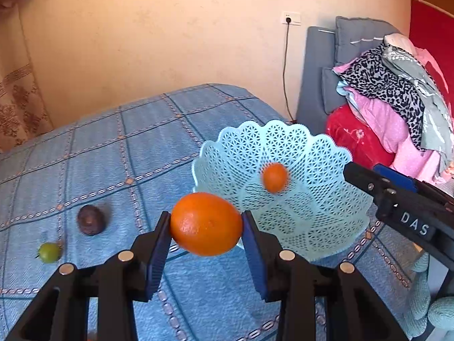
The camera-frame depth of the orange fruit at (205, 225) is ten centimetres.
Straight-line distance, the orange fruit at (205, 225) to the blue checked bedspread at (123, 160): twenty-seven centimetres.
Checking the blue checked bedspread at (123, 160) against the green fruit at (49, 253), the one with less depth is the green fruit.
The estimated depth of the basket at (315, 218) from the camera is twenty-three centimetres.
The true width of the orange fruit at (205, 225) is four centimetres.
